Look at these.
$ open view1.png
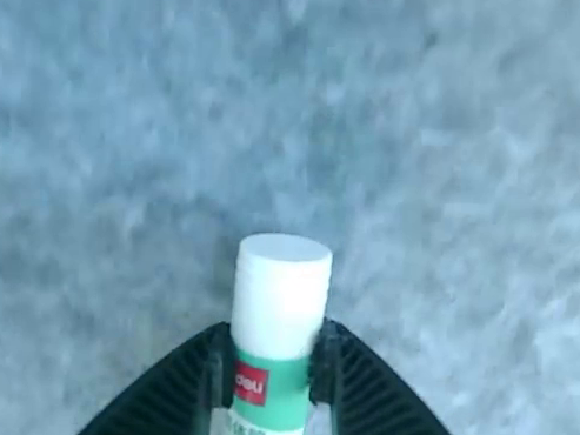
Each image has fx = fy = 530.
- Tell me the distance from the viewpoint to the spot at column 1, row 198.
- ~12.6 centimetres
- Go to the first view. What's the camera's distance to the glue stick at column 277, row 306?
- ~10.9 centimetres
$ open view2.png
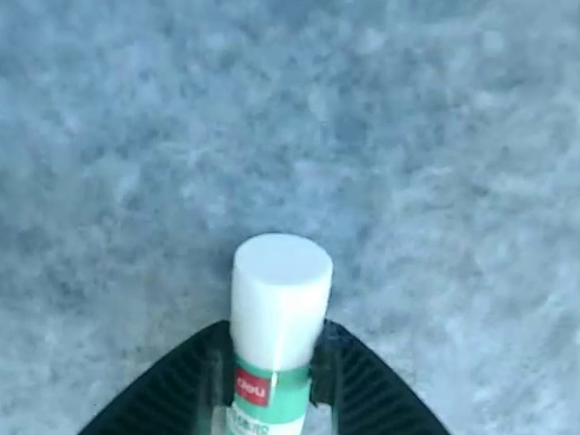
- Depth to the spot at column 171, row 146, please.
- ~10.4 centimetres
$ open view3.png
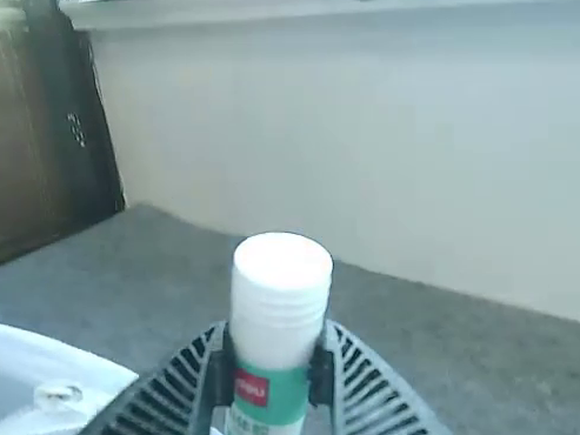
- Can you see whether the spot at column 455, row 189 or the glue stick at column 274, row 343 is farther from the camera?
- the spot at column 455, row 189
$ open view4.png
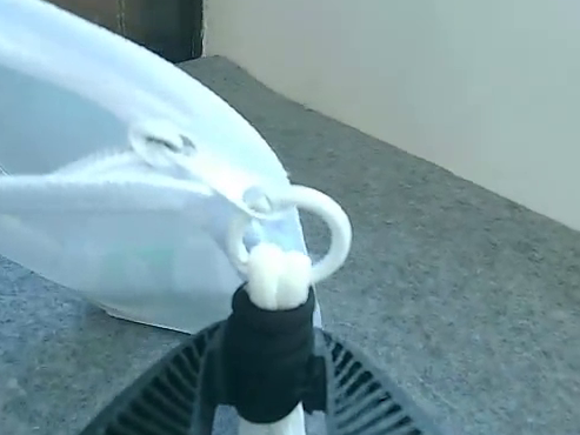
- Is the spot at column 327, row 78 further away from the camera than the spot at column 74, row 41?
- yes
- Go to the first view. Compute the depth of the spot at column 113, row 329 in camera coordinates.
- ~14.5 centimetres
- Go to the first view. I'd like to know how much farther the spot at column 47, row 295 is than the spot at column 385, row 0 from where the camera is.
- ~4.0 centimetres
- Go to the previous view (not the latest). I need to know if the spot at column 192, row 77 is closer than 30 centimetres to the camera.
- no
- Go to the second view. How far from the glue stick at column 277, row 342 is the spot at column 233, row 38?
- ~5.9 centimetres
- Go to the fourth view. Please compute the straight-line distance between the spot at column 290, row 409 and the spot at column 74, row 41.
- ~8.7 centimetres
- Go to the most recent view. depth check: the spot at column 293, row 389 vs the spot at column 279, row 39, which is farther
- the spot at column 279, row 39
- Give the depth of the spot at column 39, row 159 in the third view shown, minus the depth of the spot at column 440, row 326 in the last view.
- 39.4 centimetres
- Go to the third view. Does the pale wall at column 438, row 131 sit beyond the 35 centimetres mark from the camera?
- yes
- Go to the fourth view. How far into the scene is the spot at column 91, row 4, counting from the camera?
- ~63.5 centimetres
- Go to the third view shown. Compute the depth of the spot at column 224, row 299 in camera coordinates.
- ~50.7 centimetres
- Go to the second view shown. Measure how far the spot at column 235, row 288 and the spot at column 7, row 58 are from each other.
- ~6.0 centimetres
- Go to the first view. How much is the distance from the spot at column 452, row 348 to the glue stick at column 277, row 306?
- ~5.8 centimetres
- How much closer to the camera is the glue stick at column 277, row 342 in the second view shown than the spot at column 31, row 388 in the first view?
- 5.0 centimetres
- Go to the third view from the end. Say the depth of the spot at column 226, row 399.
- ~11.6 centimetres
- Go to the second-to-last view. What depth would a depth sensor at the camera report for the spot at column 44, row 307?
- ~52.4 centimetres
